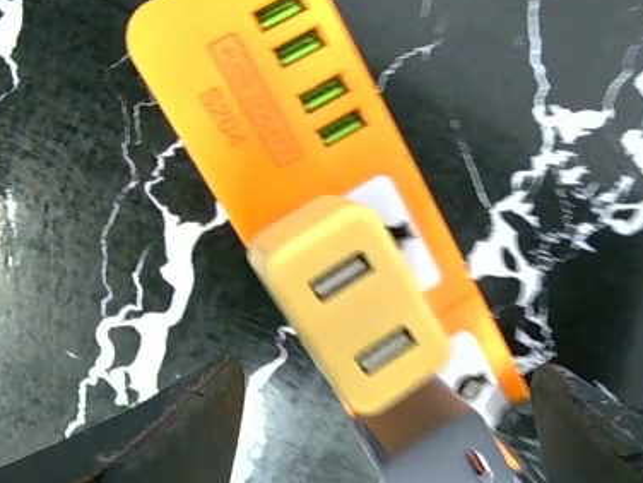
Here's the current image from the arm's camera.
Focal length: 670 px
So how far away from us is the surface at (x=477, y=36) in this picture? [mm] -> About 208 millimetres
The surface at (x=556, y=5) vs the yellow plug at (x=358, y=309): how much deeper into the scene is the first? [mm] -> About 79 millimetres
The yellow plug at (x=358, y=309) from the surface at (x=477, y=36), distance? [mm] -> About 115 millimetres
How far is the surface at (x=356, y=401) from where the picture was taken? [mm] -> About 134 millimetres
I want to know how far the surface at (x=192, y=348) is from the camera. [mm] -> About 204 millimetres
